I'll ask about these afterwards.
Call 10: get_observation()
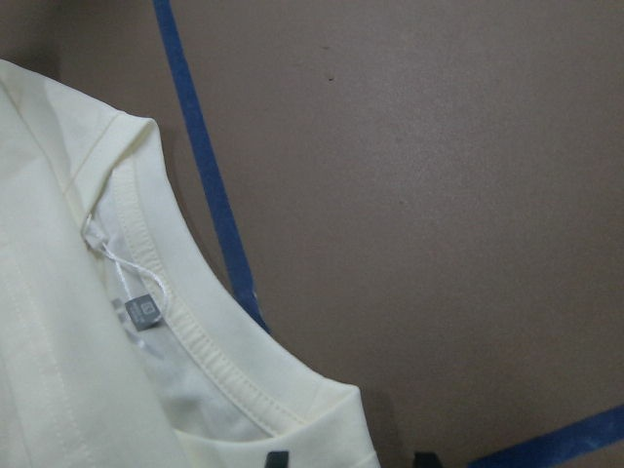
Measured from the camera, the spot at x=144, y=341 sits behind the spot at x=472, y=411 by 3.3 centimetres.
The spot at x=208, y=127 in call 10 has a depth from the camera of 23.4 centimetres.
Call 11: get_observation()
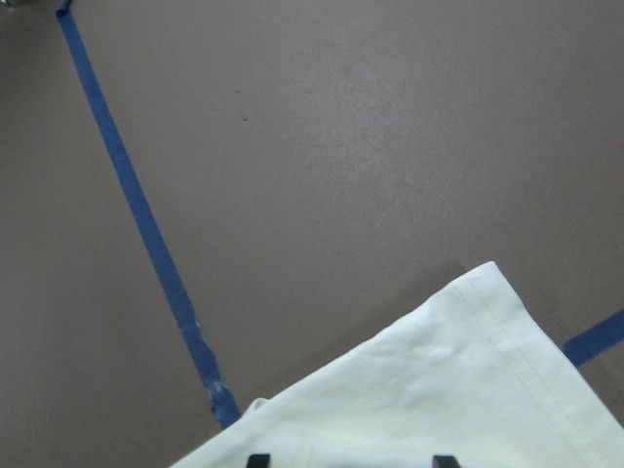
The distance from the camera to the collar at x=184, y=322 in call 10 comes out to 19.6 centimetres.
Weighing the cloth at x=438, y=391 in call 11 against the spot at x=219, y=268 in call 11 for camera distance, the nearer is the cloth at x=438, y=391 in call 11.
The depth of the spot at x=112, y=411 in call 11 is 20.8 centimetres.
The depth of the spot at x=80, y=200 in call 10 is 23.0 centimetres.
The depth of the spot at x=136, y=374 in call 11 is 21.2 centimetres.
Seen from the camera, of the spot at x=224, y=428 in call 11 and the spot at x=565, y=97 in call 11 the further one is the spot at x=565, y=97 in call 11.
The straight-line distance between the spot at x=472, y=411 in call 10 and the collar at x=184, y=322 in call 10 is 12.1 centimetres.
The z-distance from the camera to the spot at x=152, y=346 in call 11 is 21.6 centimetres.
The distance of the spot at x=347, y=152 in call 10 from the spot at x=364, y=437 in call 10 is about 12.3 centimetres.
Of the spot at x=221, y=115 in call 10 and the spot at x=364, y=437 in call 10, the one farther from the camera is the spot at x=221, y=115 in call 10.
